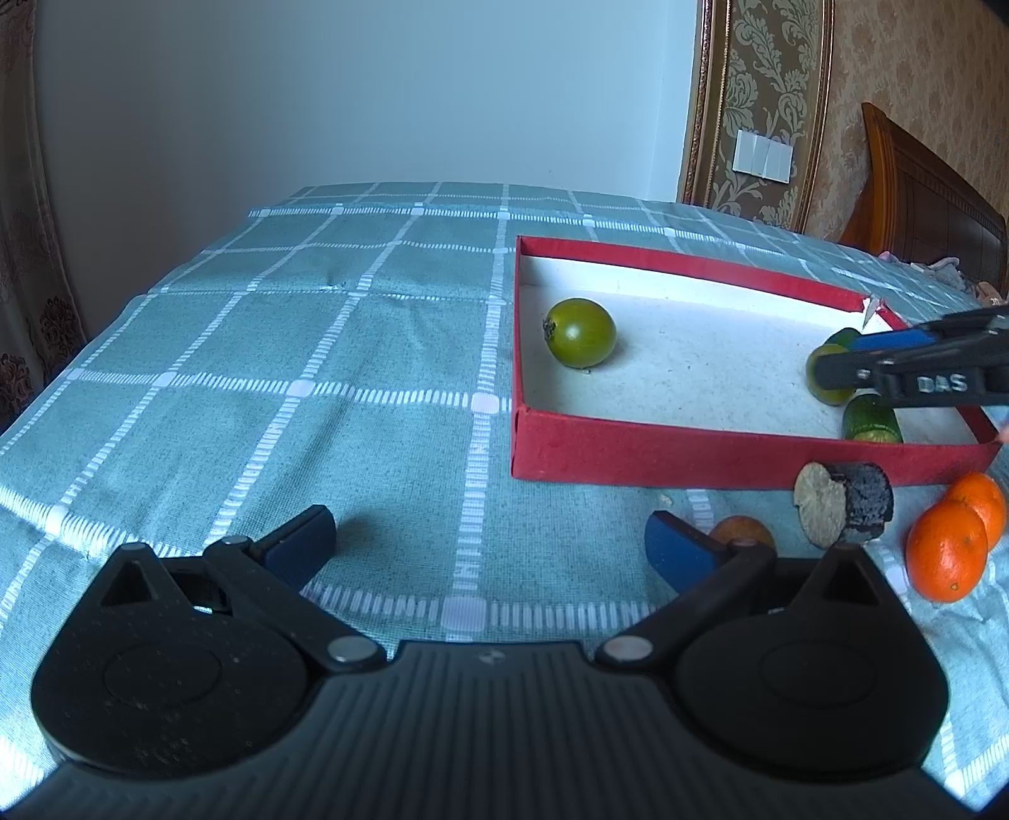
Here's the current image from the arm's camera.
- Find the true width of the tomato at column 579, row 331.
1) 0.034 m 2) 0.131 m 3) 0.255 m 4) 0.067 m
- 1) 0.034 m
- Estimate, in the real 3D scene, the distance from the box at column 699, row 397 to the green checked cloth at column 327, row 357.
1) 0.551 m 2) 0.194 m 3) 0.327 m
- 2) 0.194 m
